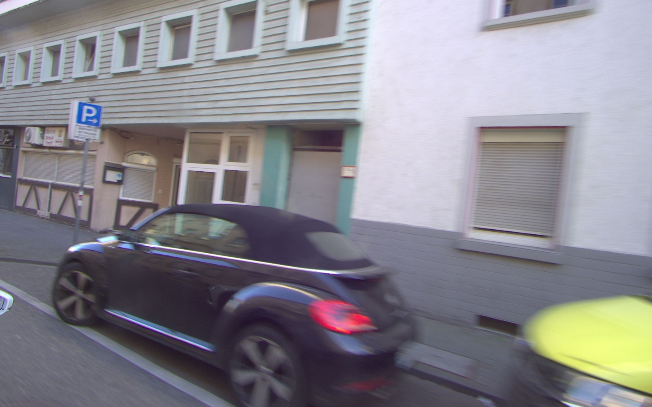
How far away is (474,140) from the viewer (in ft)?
16.4

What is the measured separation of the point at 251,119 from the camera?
6774 mm

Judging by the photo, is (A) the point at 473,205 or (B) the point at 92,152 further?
(B) the point at 92,152

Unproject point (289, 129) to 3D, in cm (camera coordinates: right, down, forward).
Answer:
(-77, -162, 675)

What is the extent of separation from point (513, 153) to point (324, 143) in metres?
4.79

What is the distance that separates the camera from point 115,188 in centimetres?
982

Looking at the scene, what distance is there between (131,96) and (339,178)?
6.15 m

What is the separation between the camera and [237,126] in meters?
7.07

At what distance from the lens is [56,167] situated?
10.8 metres

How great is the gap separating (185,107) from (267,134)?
233cm

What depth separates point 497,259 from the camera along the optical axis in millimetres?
4748

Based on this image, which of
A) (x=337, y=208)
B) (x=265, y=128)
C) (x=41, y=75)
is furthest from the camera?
(x=41, y=75)

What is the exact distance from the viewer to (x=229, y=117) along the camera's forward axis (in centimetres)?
707

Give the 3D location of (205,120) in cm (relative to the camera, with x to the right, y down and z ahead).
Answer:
(-266, -194, 733)

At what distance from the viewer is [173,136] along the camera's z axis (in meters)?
9.39

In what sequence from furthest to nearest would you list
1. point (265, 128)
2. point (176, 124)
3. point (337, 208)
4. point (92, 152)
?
1. point (92, 152)
2. point (176, 124)
3. point (265, 128)
4. point (337, 208)

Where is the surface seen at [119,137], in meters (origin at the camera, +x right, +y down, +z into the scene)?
(-6.04, -2.10, 9.71)

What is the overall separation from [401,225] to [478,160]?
1.52 metres

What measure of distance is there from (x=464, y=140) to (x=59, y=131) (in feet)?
38.8

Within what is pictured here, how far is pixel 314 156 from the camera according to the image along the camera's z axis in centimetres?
666

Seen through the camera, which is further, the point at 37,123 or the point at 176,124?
the point at 37,123

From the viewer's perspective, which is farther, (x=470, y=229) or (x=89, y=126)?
(x=89, y=126)

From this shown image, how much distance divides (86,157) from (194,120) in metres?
4.85
